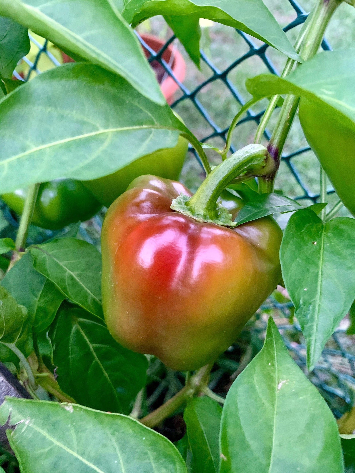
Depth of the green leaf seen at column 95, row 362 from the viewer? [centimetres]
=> 32.5
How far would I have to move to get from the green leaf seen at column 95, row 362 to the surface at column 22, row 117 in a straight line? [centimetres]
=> 15.6
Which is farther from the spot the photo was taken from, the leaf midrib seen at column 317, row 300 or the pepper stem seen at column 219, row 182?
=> pepper stem
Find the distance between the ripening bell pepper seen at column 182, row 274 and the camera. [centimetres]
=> 26.0
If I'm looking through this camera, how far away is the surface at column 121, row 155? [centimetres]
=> 21.8
